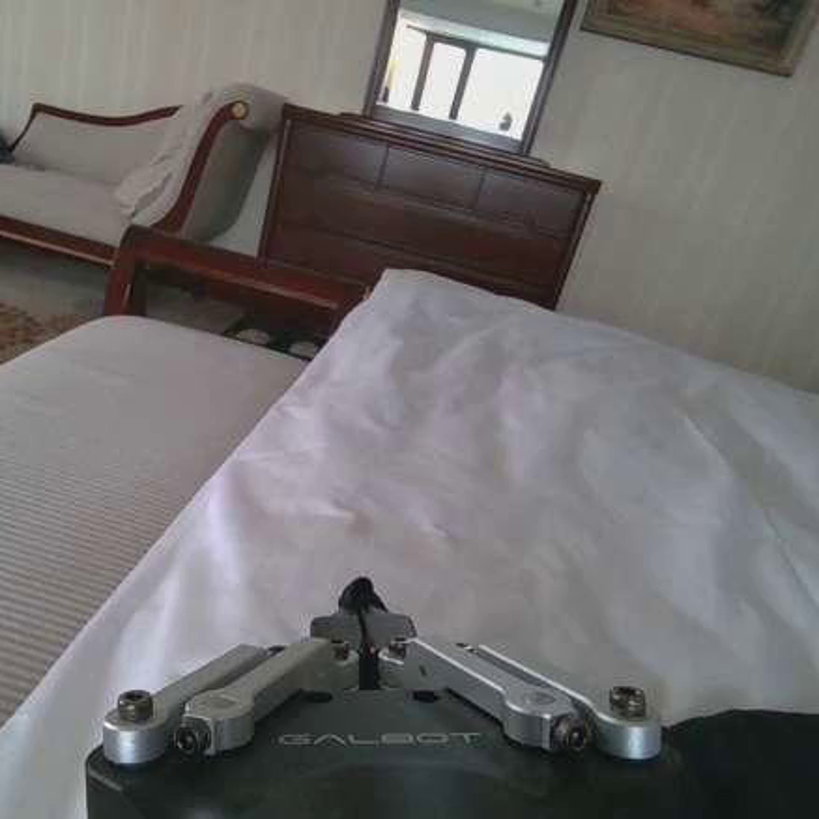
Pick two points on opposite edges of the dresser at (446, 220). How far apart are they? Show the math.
True size ≈ 114.1 cm
Edges: (274, 178), (575, 252)
Size in the image = √((575 - 274)² + (252 - 178)²) = 310 px
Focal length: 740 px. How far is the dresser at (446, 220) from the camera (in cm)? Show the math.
Distance from the camera = focal length × true size / size in the image = 740 × 114.1 / 310 = 272.4 cm
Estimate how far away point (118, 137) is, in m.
3.099
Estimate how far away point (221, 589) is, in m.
0.397
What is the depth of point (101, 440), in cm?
87.7
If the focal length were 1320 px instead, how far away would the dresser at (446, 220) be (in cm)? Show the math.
Distance from the camera = focal length × true size / size in the image = 1320 × 114.1 / 310 = 485.8 cm
